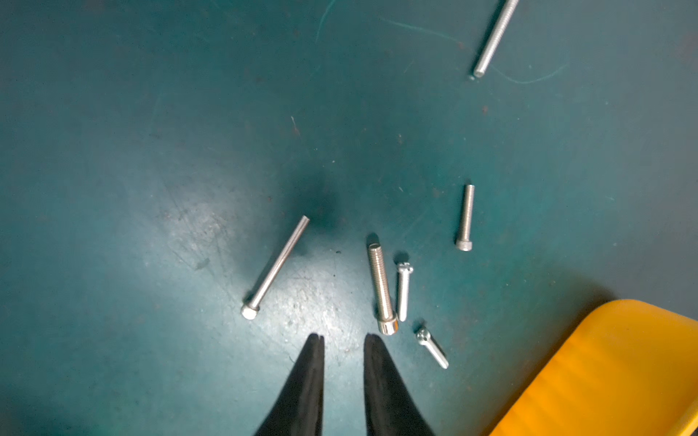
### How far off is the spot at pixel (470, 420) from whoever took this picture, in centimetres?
17.4 centimetres

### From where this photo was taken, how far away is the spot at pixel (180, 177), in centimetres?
10.6 centimetres

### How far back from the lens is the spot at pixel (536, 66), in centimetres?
13.2 centimetres

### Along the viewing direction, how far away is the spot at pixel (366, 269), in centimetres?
13.4 centimetres

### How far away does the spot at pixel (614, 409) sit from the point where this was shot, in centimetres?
13.4 centimetres

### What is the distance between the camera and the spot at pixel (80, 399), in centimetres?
11.6 centimetres

